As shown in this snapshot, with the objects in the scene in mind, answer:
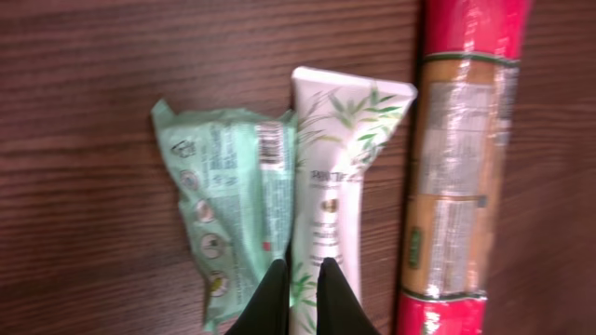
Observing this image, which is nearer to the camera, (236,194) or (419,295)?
(236,194)

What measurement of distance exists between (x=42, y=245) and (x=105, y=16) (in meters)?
0.126

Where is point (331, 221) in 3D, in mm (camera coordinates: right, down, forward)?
(18, 30, 172)

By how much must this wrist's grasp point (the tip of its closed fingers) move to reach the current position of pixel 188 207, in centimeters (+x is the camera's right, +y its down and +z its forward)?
(-5.9, -1.3, 6.8)

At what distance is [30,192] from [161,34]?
0.107 m

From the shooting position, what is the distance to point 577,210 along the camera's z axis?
0.341 m

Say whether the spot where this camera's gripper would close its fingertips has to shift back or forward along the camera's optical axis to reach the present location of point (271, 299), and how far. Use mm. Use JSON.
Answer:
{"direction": "back", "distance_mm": 27}

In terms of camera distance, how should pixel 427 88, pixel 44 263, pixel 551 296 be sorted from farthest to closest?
pixel 551 296 > pixel 427 88 > pixel 44 263

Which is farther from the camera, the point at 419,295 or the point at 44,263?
the point at 419,295

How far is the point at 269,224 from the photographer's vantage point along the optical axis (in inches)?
6.88

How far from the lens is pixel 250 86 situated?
0.620 ft

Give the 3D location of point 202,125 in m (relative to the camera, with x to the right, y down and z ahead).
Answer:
(-0.051, -0.023, 0.159)

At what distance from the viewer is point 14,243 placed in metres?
0.155

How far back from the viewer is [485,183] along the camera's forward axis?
22.6cm

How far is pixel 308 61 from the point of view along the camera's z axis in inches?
7.92

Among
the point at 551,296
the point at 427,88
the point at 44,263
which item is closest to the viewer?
the point at 44,263

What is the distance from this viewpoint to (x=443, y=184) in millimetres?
218

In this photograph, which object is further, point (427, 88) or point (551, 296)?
point (551, 296)

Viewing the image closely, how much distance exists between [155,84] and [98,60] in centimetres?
2.9

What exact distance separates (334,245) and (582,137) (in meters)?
0.336

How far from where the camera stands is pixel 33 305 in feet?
0.527

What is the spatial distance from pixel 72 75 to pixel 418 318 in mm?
282

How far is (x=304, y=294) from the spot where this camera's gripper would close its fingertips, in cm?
9.6

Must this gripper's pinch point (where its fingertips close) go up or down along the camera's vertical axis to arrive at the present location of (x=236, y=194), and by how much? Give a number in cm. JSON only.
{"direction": "up", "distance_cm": 1.9}

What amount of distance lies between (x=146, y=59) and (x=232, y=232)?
107 millimetres

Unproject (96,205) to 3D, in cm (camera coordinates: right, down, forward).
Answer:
(-11.2, 2.0, 16.6)

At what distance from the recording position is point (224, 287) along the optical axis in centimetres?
17.3
